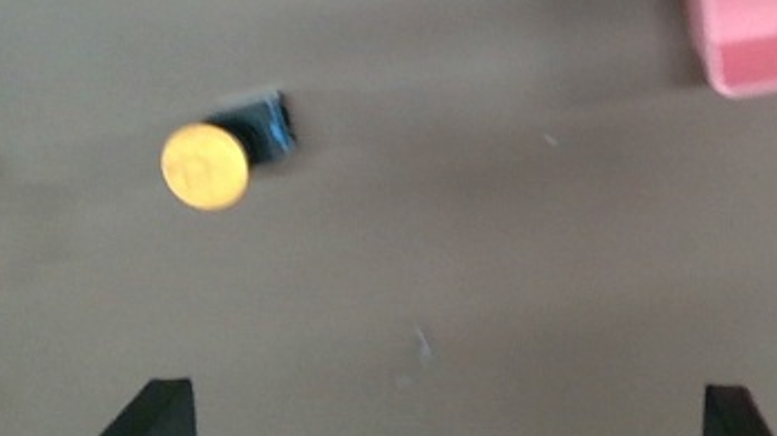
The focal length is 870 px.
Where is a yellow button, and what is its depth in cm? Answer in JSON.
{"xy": [204, 162], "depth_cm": 38.6}
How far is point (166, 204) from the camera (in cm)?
47.3
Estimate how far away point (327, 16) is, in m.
0.451
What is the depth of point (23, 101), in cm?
45.6
